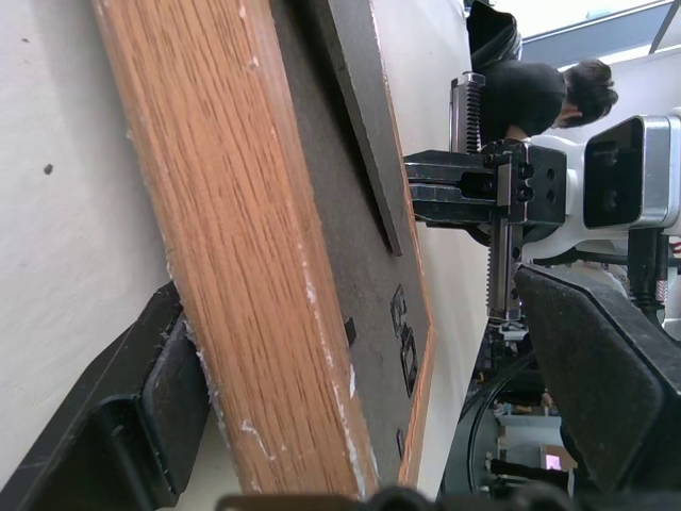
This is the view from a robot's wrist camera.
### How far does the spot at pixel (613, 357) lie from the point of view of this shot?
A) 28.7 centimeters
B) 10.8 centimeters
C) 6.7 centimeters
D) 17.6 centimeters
C)

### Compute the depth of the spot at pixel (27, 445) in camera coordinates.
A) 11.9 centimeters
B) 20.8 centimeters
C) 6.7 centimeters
C)

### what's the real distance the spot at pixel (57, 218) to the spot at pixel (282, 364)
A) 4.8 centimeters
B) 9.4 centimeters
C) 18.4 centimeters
A)

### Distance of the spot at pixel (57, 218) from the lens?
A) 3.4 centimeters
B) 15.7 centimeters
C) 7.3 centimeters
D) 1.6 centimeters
C)

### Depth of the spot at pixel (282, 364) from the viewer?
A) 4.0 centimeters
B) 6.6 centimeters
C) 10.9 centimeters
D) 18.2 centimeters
B)

